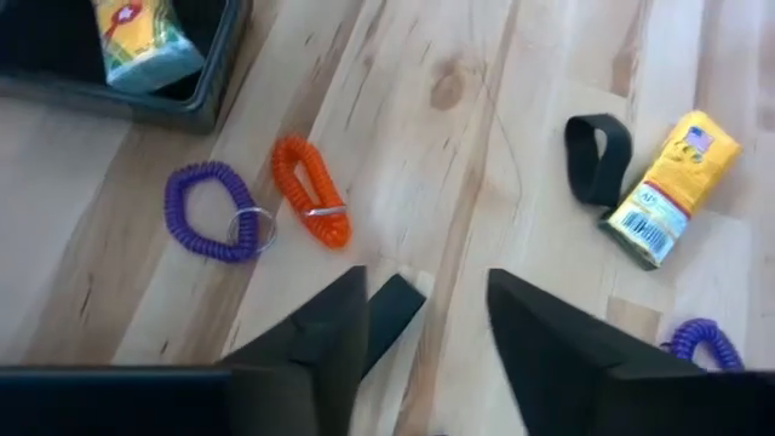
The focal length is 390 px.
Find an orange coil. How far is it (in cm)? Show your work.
Pixel: (294, 150)
Edge pixels: (290, 203), (332, 182)
Size in the image = sqrt((332 - 290)**2 + (203 - 182)**2) = 47 px
True size ~ 2.3 cm
Distance = focal length * true size / size in the image = 390 * 2.3 / 47 = 19.1 cm
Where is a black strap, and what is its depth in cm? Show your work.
Pixel: (596, 171)
Edge pixels: (598, 114), (598, 204)
Size in the image = 204 - 114 = 90 px
True size ~ 5.0 cm
Distance = focal length * true size / size in the image = 390 * 5.0 / 90 = 21.7 cm
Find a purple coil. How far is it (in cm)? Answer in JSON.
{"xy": [235, 253], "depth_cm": 18.7}
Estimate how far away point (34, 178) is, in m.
0.19
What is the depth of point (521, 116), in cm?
23.3
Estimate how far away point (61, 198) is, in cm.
19.0
